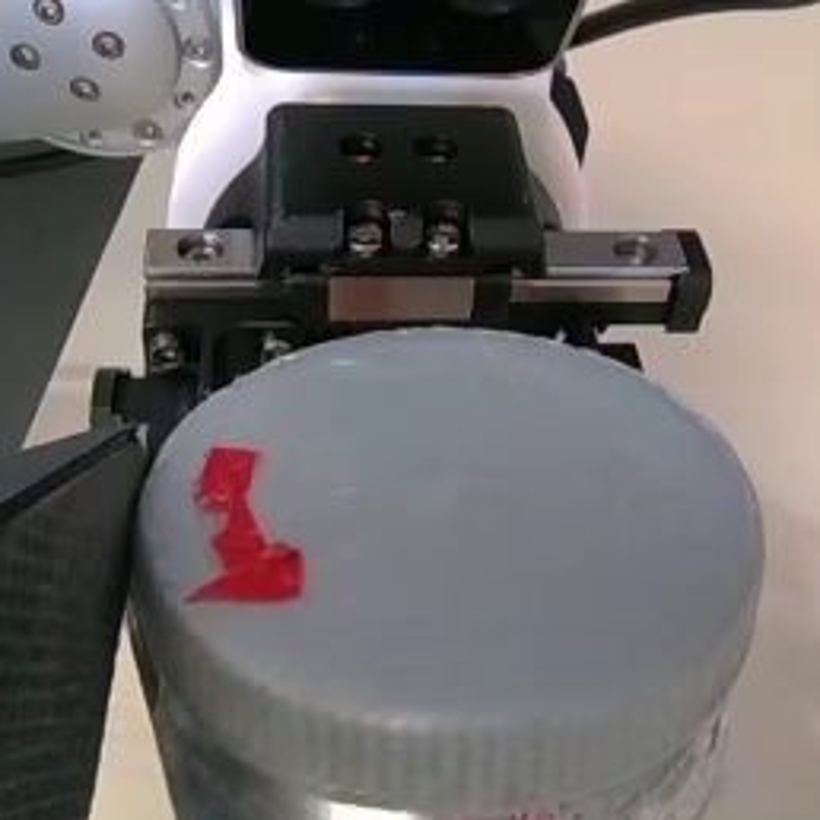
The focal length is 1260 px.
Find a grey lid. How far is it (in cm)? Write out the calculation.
Location: (526, 532)
Edge pixels: (138, 570), (758, 570)
Apparent span = 758 − 138 = 620 px
Physical span ≈ 4.3 cm
Distance = focal length × physical span ÷ apparent span = 1260 × 4.3 ÷ 620 = 8.7 cm
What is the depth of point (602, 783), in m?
0.079
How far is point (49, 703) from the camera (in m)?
0.075
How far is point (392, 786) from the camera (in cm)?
7.6
